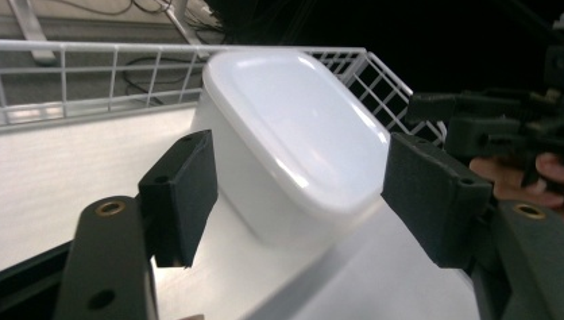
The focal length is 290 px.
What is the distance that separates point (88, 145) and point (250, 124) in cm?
22.9

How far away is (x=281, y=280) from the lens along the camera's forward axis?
1.282 feet

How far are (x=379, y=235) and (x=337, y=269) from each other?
0.440 feet

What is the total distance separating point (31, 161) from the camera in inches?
13.42

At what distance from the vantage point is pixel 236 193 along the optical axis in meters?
0.414

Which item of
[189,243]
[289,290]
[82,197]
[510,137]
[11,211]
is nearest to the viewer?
[189,243]

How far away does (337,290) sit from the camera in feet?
1.411

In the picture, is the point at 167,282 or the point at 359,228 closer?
the point at 167,282

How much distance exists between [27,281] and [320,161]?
1.020 feet

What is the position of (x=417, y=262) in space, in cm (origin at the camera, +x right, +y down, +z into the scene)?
(25.3, 19.2, 54.4)

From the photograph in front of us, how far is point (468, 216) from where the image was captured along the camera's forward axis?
0.250 feet

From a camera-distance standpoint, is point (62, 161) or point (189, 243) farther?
point (62, 161)

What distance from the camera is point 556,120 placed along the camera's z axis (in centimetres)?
19.8

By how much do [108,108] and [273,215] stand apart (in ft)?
0.956

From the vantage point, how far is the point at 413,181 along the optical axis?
0.093m

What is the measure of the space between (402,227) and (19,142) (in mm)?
629

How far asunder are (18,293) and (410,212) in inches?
4.07

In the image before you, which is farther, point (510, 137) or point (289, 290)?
point (289, 290)

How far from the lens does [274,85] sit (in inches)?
15.65

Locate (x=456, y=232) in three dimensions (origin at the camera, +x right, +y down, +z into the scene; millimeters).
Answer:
(47, 20, 78)

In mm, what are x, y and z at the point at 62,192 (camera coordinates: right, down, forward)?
(-254, 38, 335)

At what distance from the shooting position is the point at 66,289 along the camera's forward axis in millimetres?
50

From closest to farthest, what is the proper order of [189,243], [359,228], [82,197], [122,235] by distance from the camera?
[122,235], [189,243], [82,197], [359,228]
